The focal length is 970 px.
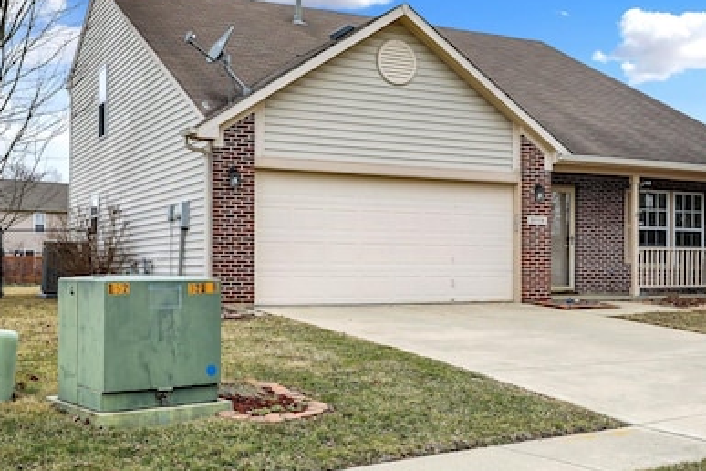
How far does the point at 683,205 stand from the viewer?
71.6ft

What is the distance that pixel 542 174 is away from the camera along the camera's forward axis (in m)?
18.1

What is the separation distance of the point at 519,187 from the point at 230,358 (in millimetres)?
9386

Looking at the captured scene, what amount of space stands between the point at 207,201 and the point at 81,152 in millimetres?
10778

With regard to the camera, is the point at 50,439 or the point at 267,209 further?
the point at 267,209

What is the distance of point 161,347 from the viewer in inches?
289

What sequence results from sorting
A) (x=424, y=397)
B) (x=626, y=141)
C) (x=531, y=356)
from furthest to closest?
1. (x=626, y=141)
2. (x=531, y=356)
3. (x=424, y=397)

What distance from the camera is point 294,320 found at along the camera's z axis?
1373 cm

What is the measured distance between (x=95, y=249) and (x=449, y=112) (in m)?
7.76

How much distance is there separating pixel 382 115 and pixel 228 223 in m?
3.38

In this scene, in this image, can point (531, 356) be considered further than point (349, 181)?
No

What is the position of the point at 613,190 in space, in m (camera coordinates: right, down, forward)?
(5.66, -0.97, 20.58)

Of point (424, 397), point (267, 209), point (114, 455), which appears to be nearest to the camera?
point (114, 455)

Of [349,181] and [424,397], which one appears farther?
[349,181]

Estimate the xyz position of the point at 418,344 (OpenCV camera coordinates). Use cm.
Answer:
(80, 132, 1175)

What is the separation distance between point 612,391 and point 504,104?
928cm

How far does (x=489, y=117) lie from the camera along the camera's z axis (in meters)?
17.7

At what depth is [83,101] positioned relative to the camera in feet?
81.3

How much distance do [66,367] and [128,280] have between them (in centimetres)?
95

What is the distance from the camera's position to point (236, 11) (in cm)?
2174

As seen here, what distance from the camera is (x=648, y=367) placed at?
1045 cm

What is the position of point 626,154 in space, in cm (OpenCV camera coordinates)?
(563, -167, 1947)

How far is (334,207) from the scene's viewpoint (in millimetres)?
16416
